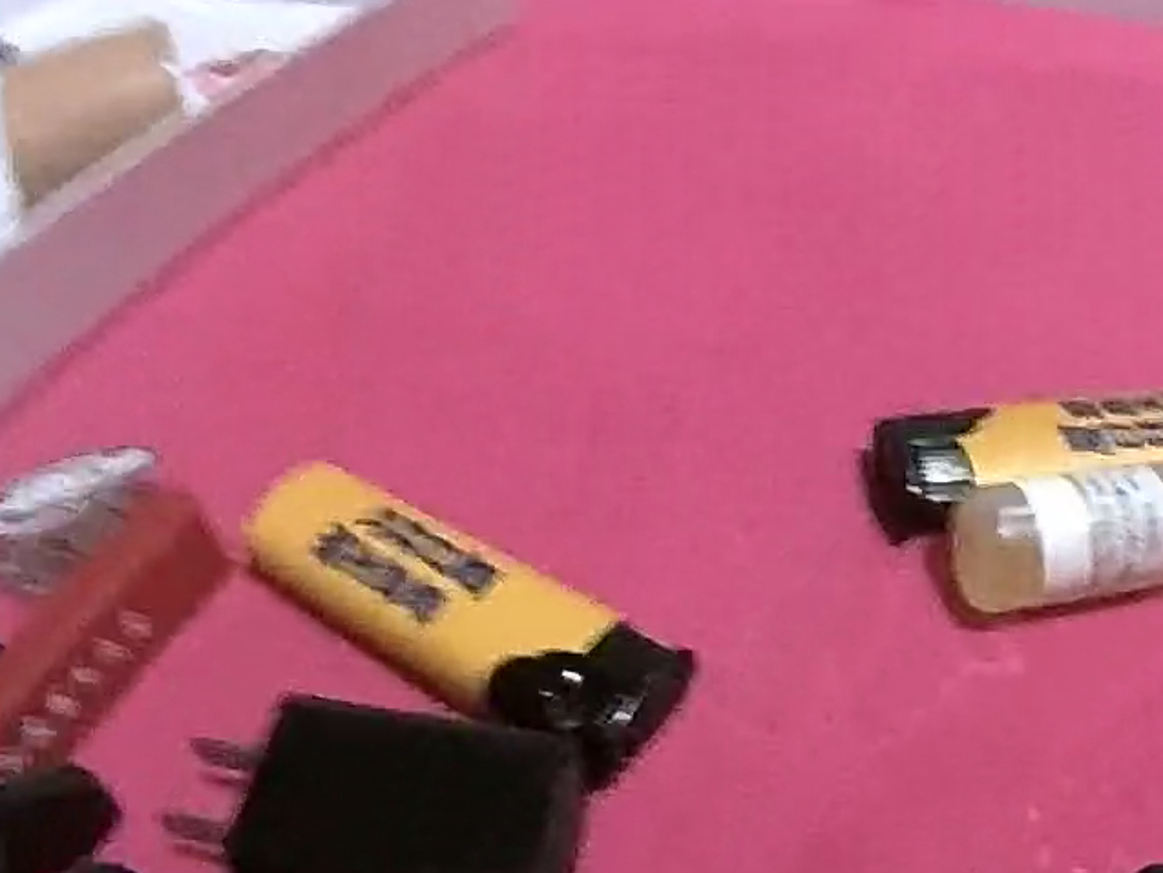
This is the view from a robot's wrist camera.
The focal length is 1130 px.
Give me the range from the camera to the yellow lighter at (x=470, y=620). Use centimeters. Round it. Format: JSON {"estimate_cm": 17}
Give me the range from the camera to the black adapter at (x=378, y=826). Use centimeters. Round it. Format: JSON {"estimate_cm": 13}
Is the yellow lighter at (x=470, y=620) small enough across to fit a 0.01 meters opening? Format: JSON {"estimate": false}
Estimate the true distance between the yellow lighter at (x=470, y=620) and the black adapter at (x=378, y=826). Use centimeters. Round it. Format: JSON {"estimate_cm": 4}
